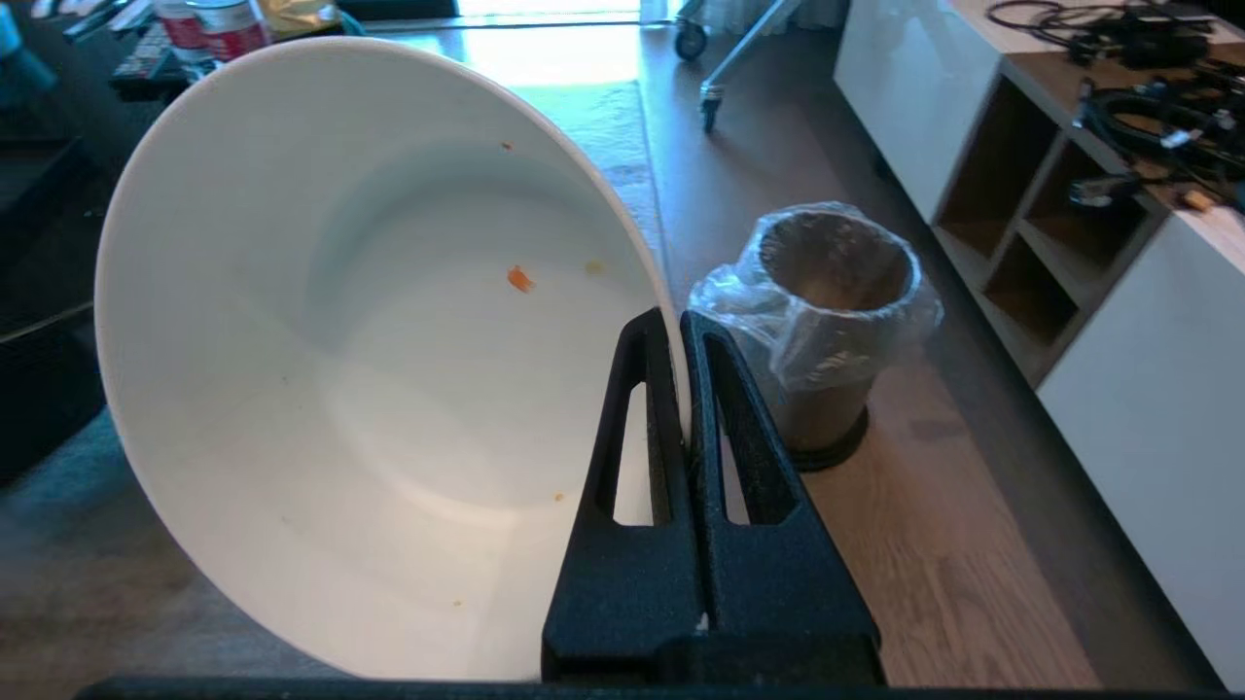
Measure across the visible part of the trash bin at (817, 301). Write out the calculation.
True size ≈ 24.4 cm
Opposite edges: (761, 219), (872, 382)
Size in pixels = √((872 − 761)² + (382 − 219)²) = 197 px
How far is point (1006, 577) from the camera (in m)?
0.803
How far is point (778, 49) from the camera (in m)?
1.908
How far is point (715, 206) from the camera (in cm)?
137.4
